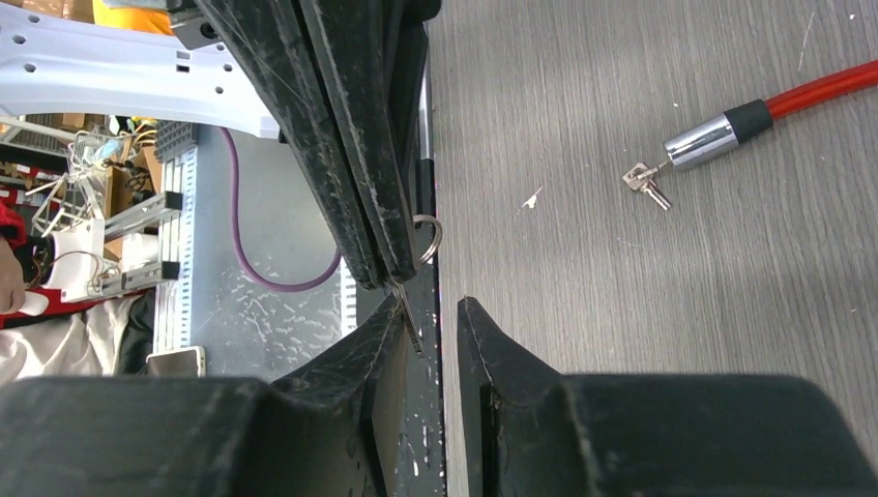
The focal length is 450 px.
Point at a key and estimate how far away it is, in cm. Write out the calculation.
Location: (641, 183)
Edge pixels: (632, 169), (666, 210)
Span in pixels = √((666 − 632)² + (210 − 169)²) = 53 px
True span ≈ 3.9 cm
Depth = focal length × true span ÷ span in pixels = 450 × 3.9 ÷ 53 = 33.1 cm
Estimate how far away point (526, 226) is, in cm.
38.2
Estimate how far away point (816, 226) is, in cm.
27.0
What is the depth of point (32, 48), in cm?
28.5
